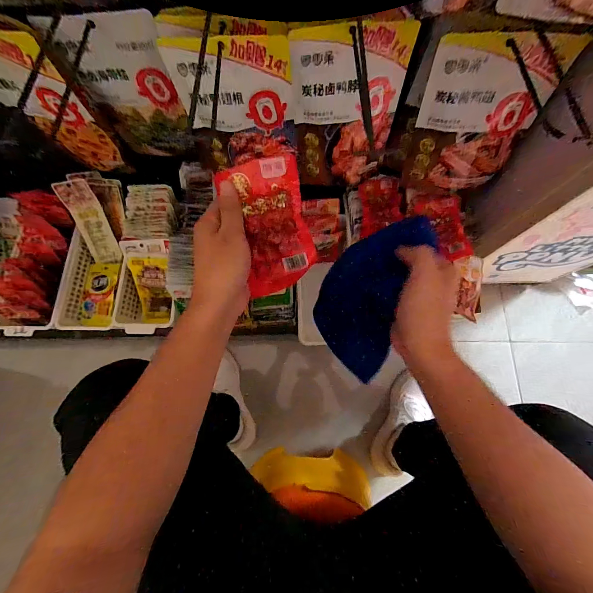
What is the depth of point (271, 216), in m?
0.29
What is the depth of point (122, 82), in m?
0.46
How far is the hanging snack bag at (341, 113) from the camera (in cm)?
46.5
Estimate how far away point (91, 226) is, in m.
0.62
